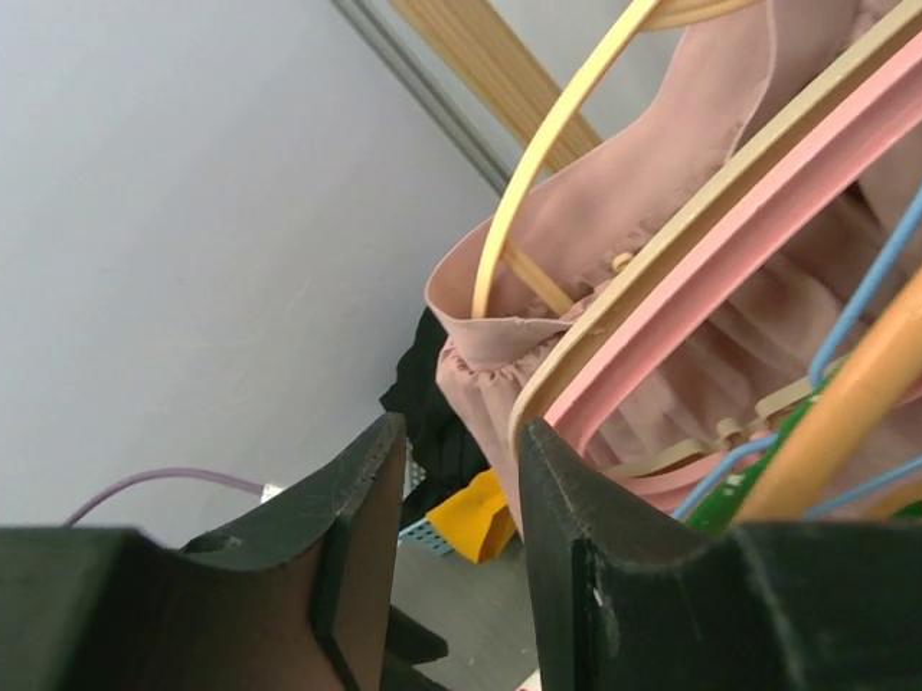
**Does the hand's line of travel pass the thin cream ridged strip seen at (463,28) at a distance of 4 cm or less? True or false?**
False

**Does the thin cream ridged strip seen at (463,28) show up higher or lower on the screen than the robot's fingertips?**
Higher

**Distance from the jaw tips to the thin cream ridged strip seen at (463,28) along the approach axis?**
34.8 cm

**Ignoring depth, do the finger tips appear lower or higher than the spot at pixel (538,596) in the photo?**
Higher

